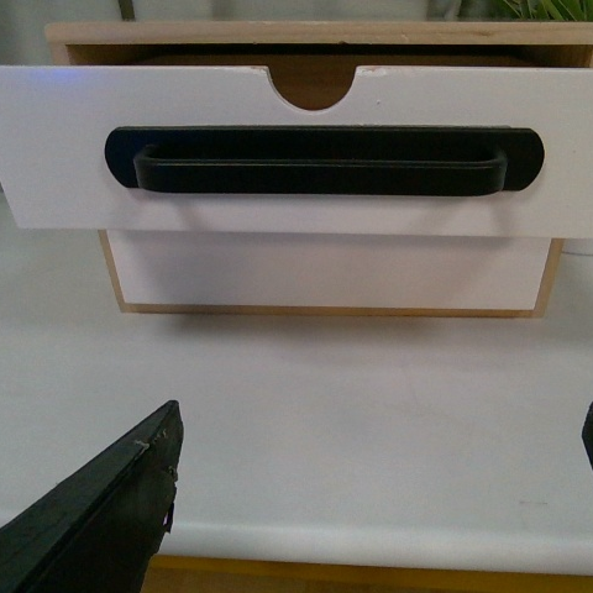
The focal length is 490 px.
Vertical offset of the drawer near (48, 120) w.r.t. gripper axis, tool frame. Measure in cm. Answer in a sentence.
It's 2.9 cm up.
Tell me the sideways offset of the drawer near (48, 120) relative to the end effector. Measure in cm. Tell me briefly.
Estimate: 14.3 cm to the left.
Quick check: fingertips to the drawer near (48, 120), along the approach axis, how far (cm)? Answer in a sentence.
The drawer near (48, 120) is 16.6 cm ahead.
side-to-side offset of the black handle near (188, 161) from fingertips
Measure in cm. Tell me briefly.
7.0 cm to the left, roughly.
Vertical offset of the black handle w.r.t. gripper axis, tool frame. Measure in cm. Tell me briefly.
1.7 cm up.
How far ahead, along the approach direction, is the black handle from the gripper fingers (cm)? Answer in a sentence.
It's 13.5 cm.
